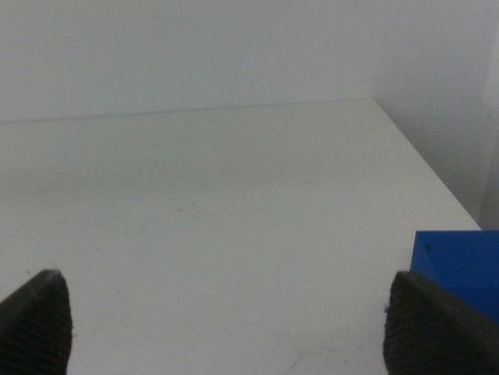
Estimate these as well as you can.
- how far left or right do the fingers have to go to be in line with the blue cube @ [476, 279]
(in m) Answer in JSON. Count right as positive.
- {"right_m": 0.139}
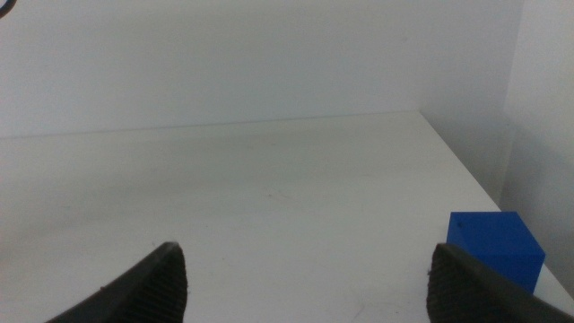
- how far left or right do the fingers have to go to be in line with the blue cube @ [497, 248]
(in m) Answer in JSON. Positive means right.
- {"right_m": 0.139}
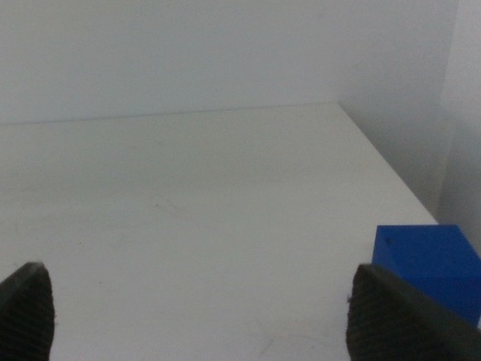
- how far left or right do the fingers have to go to be in line with the blue cube @ [431, 271]
(in m) Answer in JSON. Count right as positive.
- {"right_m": 0.137}
